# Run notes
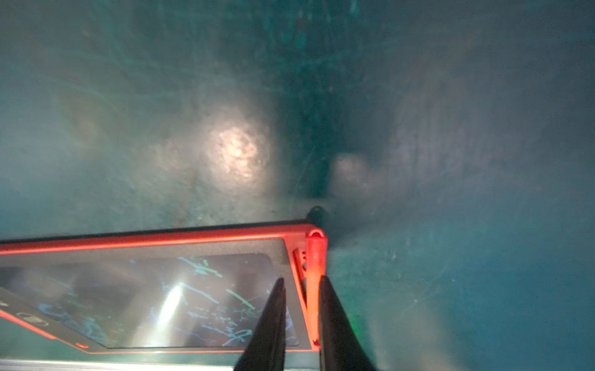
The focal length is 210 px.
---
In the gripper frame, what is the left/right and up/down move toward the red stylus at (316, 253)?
0.7 cm to the right / 1.8 cm up
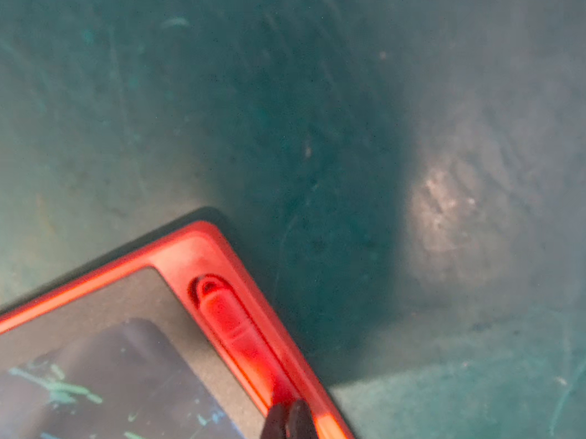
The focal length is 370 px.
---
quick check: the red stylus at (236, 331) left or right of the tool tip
Left
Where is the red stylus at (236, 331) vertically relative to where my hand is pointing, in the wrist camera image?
2.6 cm up
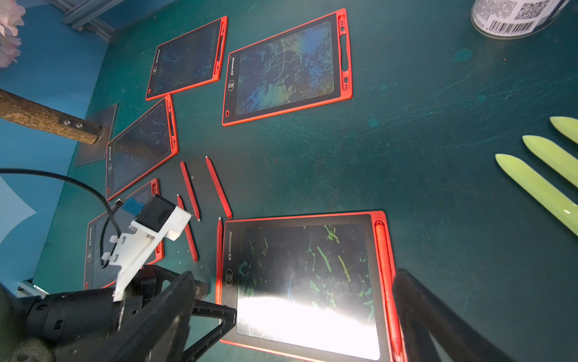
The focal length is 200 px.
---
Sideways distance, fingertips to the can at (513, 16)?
22.0 cm to the right
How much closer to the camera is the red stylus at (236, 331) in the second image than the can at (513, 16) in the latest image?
11.2 cm
